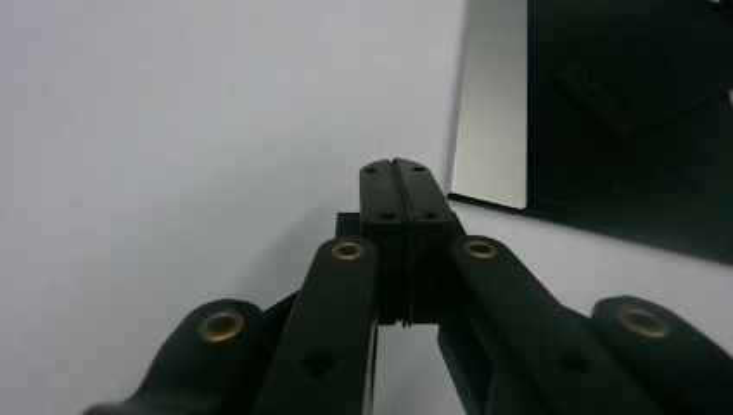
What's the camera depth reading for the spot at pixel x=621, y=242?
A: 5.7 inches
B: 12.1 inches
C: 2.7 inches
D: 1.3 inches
A

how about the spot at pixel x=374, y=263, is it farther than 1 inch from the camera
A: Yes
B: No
A

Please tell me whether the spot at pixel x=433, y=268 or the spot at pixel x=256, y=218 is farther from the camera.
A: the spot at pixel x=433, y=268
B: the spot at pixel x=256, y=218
B

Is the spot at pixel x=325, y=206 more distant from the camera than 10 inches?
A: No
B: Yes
A

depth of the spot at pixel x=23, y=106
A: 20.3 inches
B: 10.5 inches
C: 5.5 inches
C

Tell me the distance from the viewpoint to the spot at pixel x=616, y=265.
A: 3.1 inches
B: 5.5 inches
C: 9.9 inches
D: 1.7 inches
B

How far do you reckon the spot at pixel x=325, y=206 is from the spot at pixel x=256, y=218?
1.0 inches

